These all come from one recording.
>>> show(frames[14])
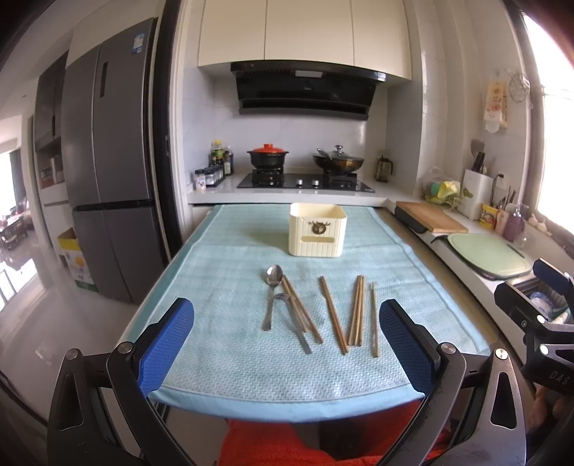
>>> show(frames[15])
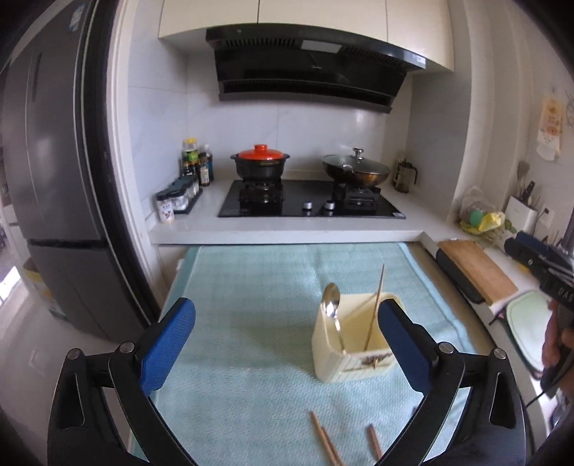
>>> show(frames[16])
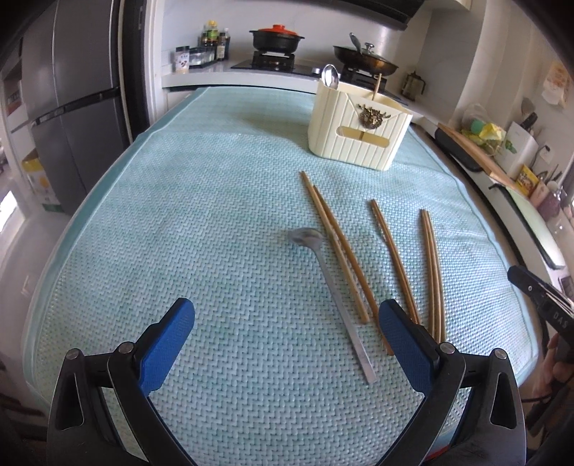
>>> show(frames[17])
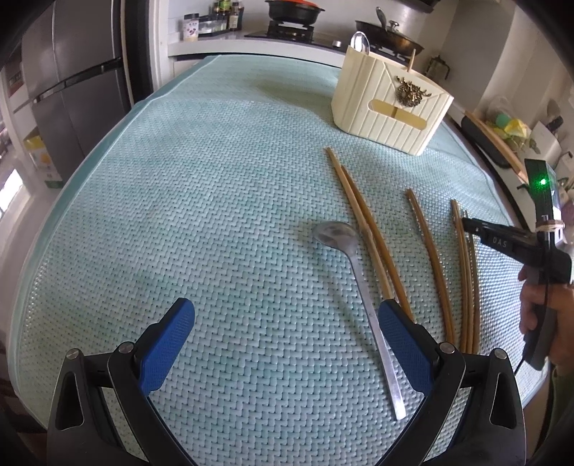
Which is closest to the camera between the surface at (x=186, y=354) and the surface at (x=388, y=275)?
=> the surface at (x=186, y=354)
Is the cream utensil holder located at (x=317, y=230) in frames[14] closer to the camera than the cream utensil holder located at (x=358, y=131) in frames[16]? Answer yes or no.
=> no
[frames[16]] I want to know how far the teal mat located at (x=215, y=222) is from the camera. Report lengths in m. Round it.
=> 0.24 m
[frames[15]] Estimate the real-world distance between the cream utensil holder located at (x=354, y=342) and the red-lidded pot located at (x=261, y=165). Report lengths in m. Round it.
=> 0.69 m
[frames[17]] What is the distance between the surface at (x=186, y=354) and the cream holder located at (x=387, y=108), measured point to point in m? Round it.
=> 0.35 m
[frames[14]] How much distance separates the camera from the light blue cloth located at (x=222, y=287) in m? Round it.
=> 0.51 m
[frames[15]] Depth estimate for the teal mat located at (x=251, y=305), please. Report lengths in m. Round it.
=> 0.52 m
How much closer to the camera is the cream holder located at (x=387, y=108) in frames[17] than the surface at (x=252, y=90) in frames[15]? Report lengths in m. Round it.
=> 0.62 m
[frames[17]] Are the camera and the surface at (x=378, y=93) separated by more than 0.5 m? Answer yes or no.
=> no
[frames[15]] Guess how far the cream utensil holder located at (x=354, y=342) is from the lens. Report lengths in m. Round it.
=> 0.39 m
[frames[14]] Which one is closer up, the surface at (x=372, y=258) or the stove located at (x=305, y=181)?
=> the surface at (x=372, y=258)
